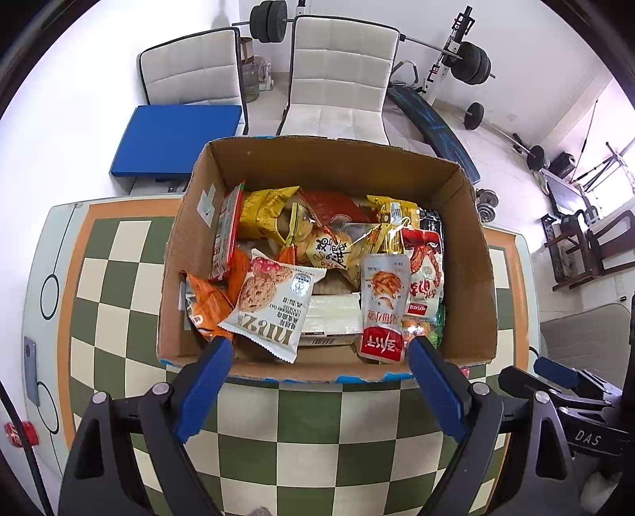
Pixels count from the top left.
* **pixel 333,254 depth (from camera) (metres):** 0.262
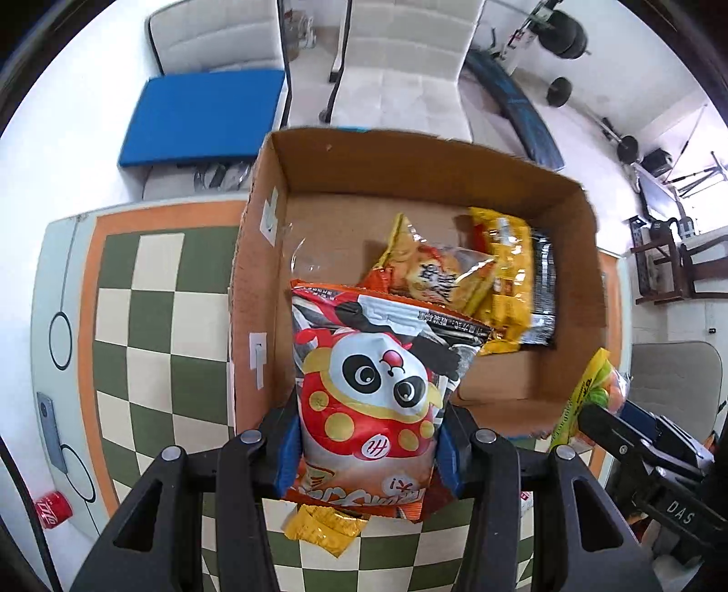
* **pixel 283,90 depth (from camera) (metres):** 0.535
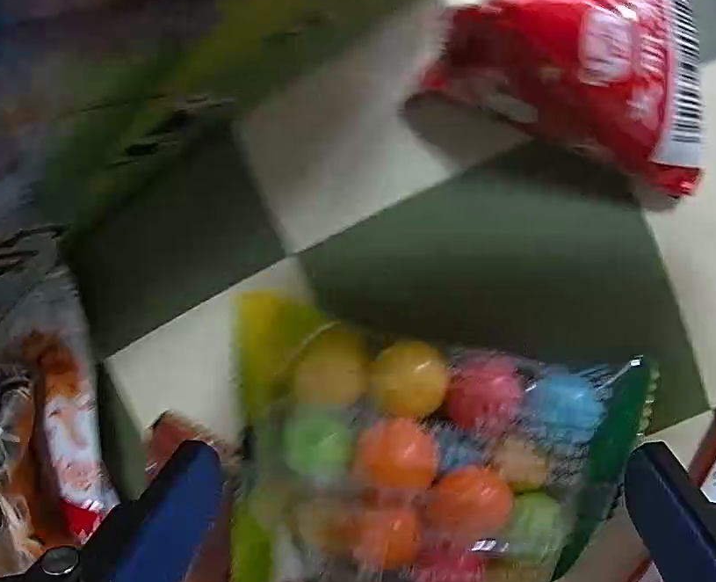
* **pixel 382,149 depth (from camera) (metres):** 0.125
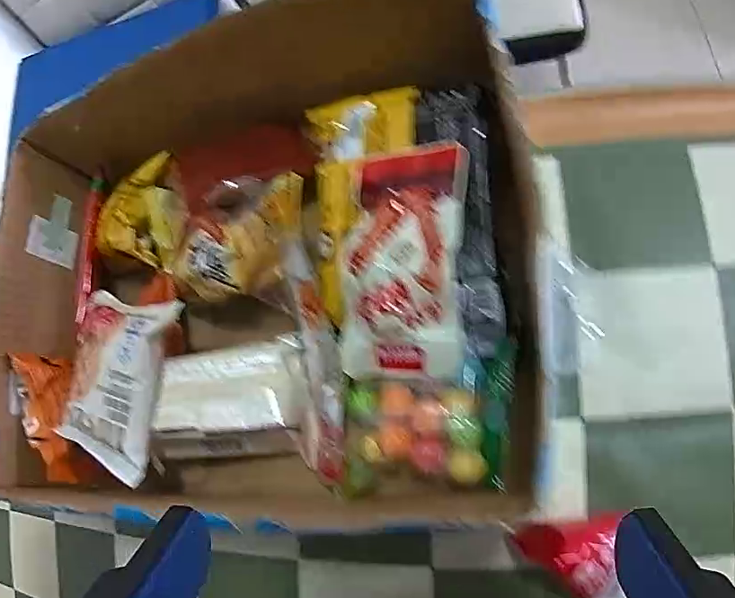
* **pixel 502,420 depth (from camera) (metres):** 0.253
